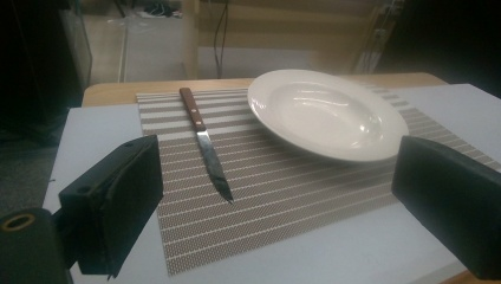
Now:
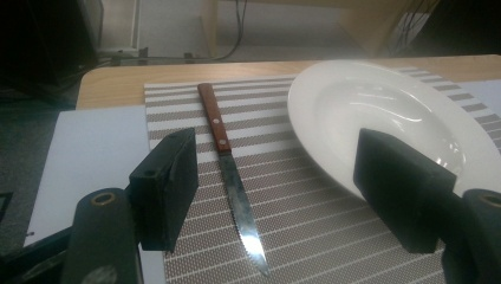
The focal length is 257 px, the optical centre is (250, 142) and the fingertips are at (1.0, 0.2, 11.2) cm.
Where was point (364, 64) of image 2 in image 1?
[308, 71]
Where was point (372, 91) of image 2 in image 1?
[313, 89]
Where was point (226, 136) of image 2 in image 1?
[202, 120]
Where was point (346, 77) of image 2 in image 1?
[294, 80]
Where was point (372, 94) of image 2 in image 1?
[312, 91]
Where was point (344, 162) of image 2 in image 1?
[295, 134]
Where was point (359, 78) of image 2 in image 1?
[304, 81]
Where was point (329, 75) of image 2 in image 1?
[280, 79]
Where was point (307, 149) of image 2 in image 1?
[265, 124]
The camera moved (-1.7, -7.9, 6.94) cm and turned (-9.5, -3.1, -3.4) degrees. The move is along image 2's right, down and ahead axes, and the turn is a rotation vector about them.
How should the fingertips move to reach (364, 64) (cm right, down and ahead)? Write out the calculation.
Same point in image 1: (308, 71)
Lens distortion: small
Without the rotation = (308, 71) rotated by (9.5, 3.1, 3.4) degrees = (333, 25)
Disparity in y = 25 - 64 = -39 px
Pixels from centre = 25 - 142 = -117 px
Depth = (focal length · move down - pixels from centre · move ahead) / disparity = (257 · (-7.9) - (-117) · 6.94) / (-39) = (-2030.3 - (-811.98)) / (-39) = -1218.32 / (-39) = 31.2 cm
Right of the camera = (x - centre x) · depth / focal length = (364 - 250) · 31.2 / 257 = 13.8 cm
Down from the camera = (y - centre y) · depth / focal length = (64 - 142) · 31.2 / 257 = -9.5 cm
Offset = (right, down, depth) - fingertips = (13.8, -9.5, 31.2) - (1.0, 0.2, 11.2) = (12.8, -9.7, 20.0) cm
Would closing now pinch that exact spot? no
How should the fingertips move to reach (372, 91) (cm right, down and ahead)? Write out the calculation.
Same point in image 1: (313, 89)
Lens distortion: small
Without the rotation = (313, 89) rotated by (9.5, 3.1, 3.4) degrees = (336, 46)
Disparity in y = 46 - 91 = -45 px
Pixels from centre = 46 - 142 = -96 px
Depth = (focal length · move down - pixels from centre · move ahead) / disparity = (257 · (-7.9) - (-96) · 6.94) / (-45) = (-2030.3 - (-666.24)) / (-45) = -1364.06 / (-45) = 30.3 cm
Right of the camera = (x - centre x) · depth / focal length = (372 - 250) · 30.3 / 257 = 14.4 cm
Down from the camera = (y - centre y) · depth / focal length = (91 - 142) · 30.3 / 257 = -6.0 cm
Offset = (right, down, depth) - fingertips = (14.4, -6.0, 30.3) - (1.0, 0.2, 11.2) = (13.4, -6.2, 19.1) cm
Would closing now pinch that exact spot? no
